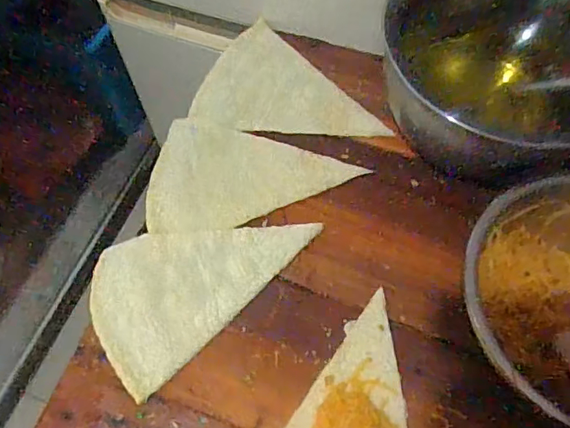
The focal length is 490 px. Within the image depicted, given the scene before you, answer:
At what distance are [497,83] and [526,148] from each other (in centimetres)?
9.5

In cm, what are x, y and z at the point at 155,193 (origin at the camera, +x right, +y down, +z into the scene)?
(-14.6, -2.3, 55.7)

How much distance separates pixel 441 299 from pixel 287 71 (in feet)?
1.115

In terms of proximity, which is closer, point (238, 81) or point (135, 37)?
point (238, 81)

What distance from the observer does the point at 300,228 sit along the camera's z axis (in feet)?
1.775

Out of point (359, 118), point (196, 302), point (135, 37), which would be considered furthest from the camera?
point (135, 37)

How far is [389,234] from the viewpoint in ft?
1.781

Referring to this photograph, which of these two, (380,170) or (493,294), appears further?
(380,170)

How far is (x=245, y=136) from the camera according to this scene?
1.957ft

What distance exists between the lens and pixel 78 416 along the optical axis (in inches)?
18.08

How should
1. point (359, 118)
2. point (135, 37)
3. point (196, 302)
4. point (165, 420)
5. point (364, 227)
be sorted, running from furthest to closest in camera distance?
point (135, 37), point (359, 118), point (364, 227), point (196, 302), point (165, 420)

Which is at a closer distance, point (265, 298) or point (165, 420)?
point (165, 420)

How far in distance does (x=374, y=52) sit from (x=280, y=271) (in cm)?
32.0

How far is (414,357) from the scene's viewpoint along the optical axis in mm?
483

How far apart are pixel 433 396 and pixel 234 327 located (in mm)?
201

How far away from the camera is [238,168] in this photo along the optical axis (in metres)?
0.576

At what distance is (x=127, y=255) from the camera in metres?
0.526

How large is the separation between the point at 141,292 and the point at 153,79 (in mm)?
496

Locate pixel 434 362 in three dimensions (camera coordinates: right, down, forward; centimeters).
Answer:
(14.4, 14.2, 47.6)

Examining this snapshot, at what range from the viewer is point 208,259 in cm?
52.0

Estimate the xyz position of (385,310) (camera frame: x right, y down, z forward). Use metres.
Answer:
(0.102, 0.098, 0.503)

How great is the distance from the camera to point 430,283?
0.509m

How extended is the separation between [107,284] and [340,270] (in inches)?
9.63
